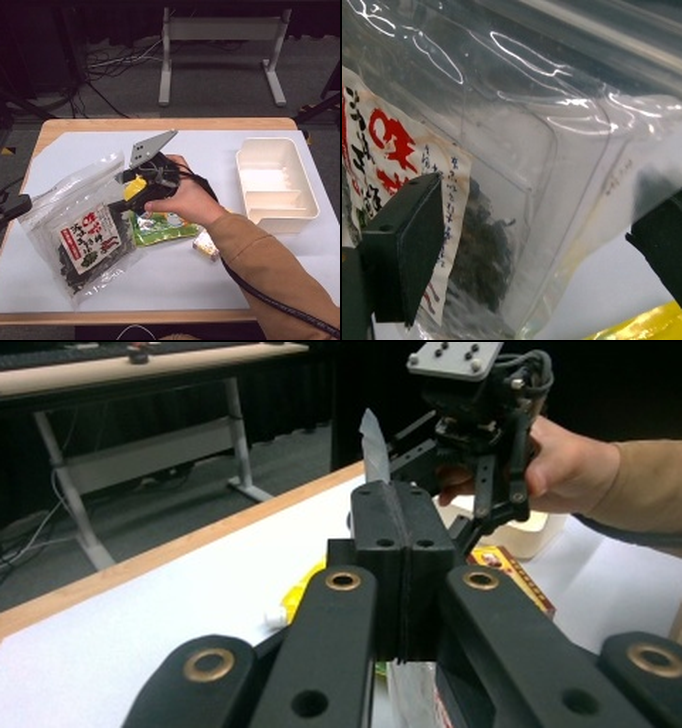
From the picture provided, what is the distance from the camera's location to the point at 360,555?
8.7 centimetres

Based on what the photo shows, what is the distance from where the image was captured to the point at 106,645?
421 mm

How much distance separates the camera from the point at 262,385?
2.546 meters

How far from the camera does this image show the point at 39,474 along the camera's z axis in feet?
6.231

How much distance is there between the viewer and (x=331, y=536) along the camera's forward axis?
1.928 feet

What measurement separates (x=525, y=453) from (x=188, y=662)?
0.251 metres

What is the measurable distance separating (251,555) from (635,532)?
42.8cm

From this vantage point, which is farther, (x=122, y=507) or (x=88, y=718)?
(x=122, y=507)

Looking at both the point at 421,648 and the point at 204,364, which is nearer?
the point at 421,648

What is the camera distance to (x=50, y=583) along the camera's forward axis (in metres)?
1.579

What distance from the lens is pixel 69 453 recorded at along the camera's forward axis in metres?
1.839

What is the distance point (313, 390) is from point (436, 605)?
9.500 ft

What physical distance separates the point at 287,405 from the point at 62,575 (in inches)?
65.09

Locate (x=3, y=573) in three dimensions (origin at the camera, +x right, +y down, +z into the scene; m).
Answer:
(-1.301, 0.150, 1.634)

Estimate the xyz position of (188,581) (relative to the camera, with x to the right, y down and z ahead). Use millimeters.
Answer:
(-185, 56, 508)

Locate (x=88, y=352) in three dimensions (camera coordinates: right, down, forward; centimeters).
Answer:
(-83.0, -60.2, 138.2)

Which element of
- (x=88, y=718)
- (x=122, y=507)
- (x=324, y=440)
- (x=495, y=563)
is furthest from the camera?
(x=324, y=440)

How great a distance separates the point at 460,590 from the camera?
74 millimetres

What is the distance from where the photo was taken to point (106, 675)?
38.9 centimetres

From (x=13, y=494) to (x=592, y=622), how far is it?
2.231 m

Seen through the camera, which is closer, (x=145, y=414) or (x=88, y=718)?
(x=88, y=718)

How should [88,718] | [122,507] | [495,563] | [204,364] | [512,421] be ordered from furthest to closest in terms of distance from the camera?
1. [122,507]
2. [204,364]
3. [495,563]
4. [88,718]
5. [512,421]

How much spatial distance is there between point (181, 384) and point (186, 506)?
3.083ft
